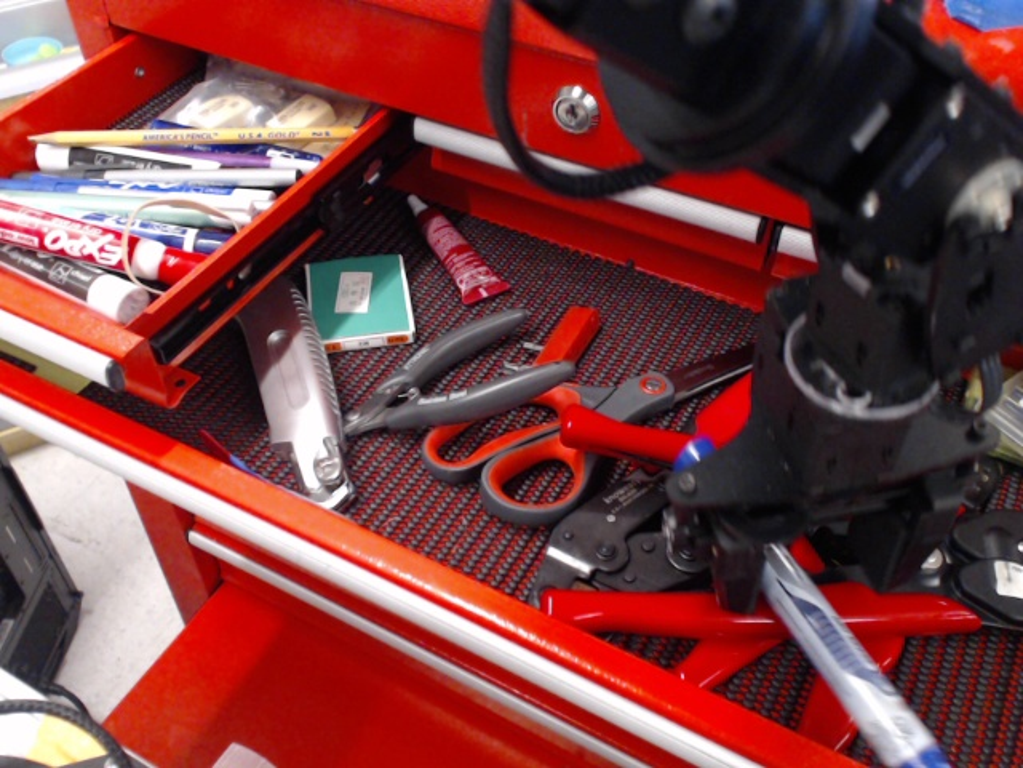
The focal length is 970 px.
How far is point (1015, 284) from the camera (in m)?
0.215
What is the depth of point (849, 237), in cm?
23.3
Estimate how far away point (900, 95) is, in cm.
17.2
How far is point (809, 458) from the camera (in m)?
0.268
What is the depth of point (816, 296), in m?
0.244
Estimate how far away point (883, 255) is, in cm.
22.9
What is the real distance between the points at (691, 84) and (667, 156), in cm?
1.8
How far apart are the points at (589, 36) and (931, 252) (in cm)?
10.9
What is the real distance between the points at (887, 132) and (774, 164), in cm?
2.5
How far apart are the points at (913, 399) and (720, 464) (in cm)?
6.3
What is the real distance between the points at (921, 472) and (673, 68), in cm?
18.9
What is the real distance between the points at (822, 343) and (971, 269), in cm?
5.2
